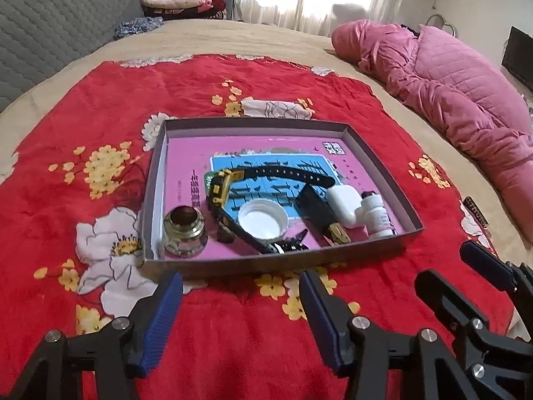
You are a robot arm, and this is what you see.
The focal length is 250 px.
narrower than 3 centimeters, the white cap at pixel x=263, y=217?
No.

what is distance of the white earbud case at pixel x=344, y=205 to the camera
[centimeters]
25.6 centimeters.

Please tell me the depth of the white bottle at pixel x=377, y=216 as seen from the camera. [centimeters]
22.4 centimeters.

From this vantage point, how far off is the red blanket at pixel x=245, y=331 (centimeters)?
18.4 centimeters.

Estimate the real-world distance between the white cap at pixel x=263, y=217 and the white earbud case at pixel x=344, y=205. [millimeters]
93 millimeters.

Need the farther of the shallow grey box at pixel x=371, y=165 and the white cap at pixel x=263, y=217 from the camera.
The shallow grey box.

